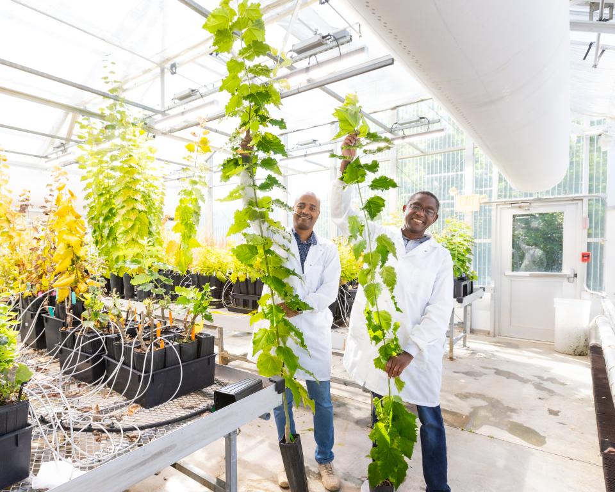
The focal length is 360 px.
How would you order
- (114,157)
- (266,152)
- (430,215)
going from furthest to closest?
(430,215), (114,157), (266,152)

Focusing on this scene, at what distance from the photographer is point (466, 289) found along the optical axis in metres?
4.20

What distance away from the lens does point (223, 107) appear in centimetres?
421

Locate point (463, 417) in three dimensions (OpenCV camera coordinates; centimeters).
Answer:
(120, 132, 279)

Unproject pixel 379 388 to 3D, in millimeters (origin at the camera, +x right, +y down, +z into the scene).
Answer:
(367, 725, 1846)

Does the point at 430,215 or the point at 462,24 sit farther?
the point at 430,215

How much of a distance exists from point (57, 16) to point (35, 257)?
2.59 metres

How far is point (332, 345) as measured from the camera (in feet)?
8.52

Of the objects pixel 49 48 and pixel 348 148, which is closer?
pixel 348 148

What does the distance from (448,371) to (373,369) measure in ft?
7.56

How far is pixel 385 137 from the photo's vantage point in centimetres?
103

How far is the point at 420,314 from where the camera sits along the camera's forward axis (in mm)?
1838

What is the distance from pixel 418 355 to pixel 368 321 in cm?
70

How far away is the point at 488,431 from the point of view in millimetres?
2588

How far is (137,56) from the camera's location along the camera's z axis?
4109 millimetres

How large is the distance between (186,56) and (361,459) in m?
4.41

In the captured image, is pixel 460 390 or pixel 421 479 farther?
pixel 460 390

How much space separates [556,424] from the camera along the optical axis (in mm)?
2705

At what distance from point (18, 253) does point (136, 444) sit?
1.65 metres

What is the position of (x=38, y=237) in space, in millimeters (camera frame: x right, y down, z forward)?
(-1482, -44, 1995)

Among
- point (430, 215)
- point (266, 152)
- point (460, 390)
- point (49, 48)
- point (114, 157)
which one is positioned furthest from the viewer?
point (49, 48)

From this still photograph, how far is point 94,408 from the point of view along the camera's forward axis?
3.96 ft

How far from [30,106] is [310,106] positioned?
4.08 m
